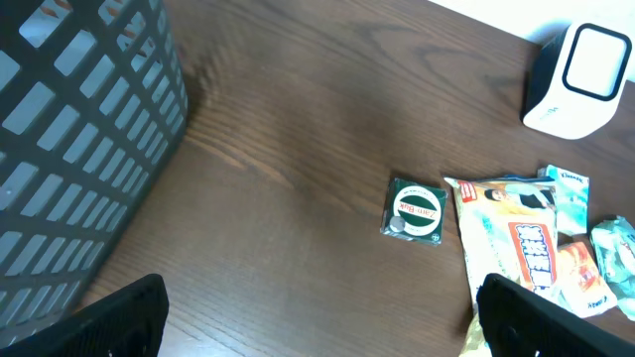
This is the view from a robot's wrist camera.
* **end effector tip to the snack bag @ (x=506, y=208) distance:** 314 millimeters
* **the green packet @ (x=415, y=201) offset from the fingertips along pointing direction:** 240 millimeters
* **the green packet @ (x=415, y=201) lateral offset from the gripper axis:** 107 millimeters right
